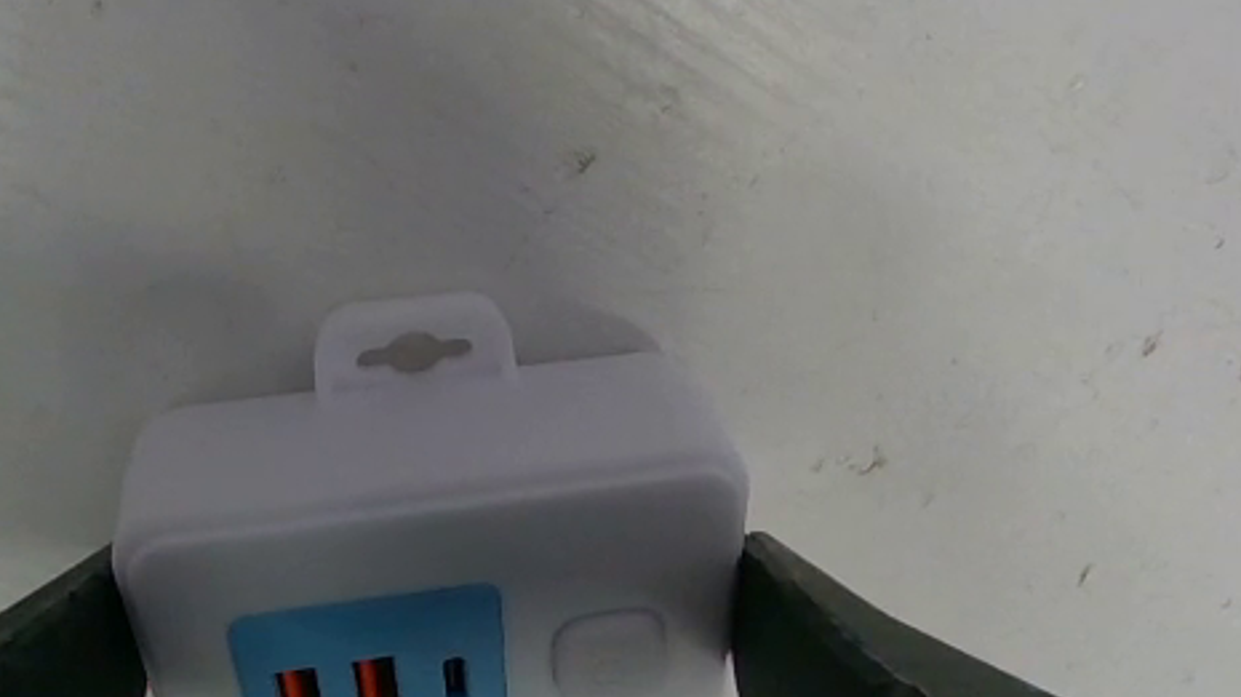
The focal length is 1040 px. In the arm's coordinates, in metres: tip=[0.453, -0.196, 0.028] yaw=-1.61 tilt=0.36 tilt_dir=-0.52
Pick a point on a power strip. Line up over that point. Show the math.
Power strip: pixel (425, 586)
Going straight down, the gripper lands at: (448, 551)
Gap right in the picture ≈ -0.005 m
Gap up in the picture ≈ 0.011 m (measured in the arm's xy plane; from this camera angle, the point appears below the landing spot)
Picture right, in the arm's axes = (cos(yaw), sin(yaw)) = (cos(-1.61), sin(-1.61)) = (-0.039, -0.999)
Picture up, in the arm's axes = (-sin(yaw), cos(yaw)) = (0.999, -0.039)
Move = gap right × picture right + gap up × picture up = -0.005 × (-0.039, -0.999) + 0.011 × (0.999, -0.039) = (0.011, 0.005) m
New position = tip + move = (0.453, -0.196) + (0.011, 0.005) = (0.464, -0.191) m
Distance to move = √(0.011² + 0.005²) = 0.012 m
Lined up already (within 0.02 m)? 0.012 < 0.02, so yes
